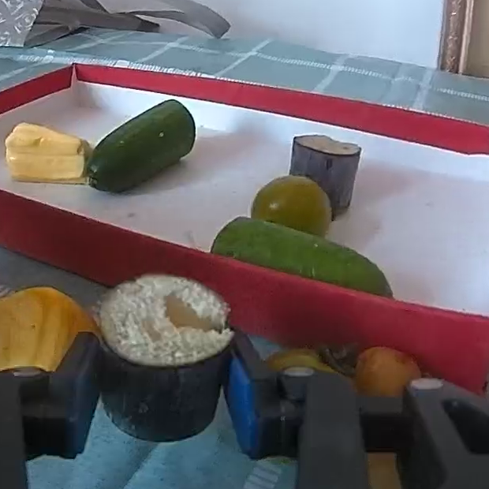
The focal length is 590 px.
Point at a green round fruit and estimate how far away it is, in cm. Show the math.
Pixel: (295, 203)
Edges: (259, 191), (332, 212)
Size in the image = sqrt((332 - 259)^2 + (212 - 191)^2) = 76 px
Real size ≈ 3.4 cm
Distance = focal length * real size / size in the image = 590 * 3.4 / 76 = 26.4 cm
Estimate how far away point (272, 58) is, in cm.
57.4
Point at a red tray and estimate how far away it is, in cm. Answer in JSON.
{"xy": [286, 309], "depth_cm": 19.7}
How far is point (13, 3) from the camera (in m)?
0.610
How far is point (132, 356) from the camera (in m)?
0.123
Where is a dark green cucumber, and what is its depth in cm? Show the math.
Pixel: (150, 142)
Edges: (124, 123), (156, 175)
Size in the image = sqrt((156 - 124)^2 + (175 - 123)^2) = 61 px
Real size ≈ 3.3 cm
Distance = focal length * real size / size in the image = 590 * 3.3 / 61 = 31.9 cm
